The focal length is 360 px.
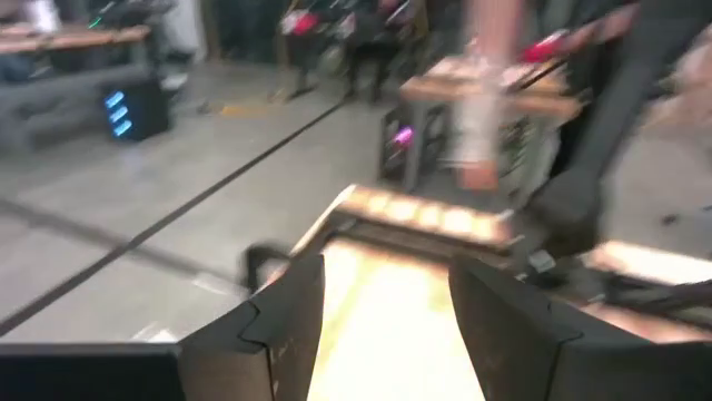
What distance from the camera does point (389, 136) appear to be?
243.3 centimetres

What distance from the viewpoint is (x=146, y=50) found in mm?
3274

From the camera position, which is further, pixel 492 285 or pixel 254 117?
pixel 254 117

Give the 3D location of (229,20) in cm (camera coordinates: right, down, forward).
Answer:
(-170.4, -242.6, 474.0)

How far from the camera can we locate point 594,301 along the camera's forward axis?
50.0 centimetres

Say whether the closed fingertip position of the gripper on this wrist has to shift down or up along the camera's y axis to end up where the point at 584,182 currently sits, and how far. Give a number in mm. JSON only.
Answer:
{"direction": "up", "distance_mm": 47}

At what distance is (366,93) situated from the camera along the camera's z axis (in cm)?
434.2

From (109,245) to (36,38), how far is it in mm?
1733

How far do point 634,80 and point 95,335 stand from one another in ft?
6.111

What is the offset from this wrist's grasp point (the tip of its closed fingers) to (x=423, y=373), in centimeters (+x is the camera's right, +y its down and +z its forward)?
(6.5, 17.8, 30.8)

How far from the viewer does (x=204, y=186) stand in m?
2.516

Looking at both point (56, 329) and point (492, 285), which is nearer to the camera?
point (492, 285)

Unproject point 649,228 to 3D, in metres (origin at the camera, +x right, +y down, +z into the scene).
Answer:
(1.851, 0.159, 2.270)

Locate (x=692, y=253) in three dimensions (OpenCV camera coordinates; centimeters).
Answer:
(193.6, 28.6, 206.7)

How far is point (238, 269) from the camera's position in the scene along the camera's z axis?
5.963ft

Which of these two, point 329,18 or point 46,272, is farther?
point 329,18

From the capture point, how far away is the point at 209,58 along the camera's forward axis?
5010 mm

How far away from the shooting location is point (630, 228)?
2.266 m

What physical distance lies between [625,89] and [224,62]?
544.7 cm

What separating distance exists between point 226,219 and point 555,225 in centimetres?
200.4

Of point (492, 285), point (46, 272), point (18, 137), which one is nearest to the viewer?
point (492, 285)

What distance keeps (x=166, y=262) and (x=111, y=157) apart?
1571 mm

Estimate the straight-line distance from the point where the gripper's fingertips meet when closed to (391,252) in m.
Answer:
0.504

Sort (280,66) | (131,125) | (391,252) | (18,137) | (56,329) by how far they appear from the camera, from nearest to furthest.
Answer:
1. (391,252)
2. (56,329)
3. (18,137)
4. (131,125)
5. (280,66)

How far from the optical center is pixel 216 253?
1.912 m

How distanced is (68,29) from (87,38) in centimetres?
25.0

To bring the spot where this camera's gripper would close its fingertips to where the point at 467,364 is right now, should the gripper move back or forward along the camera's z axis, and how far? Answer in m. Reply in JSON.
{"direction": "forward", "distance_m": 0.321}
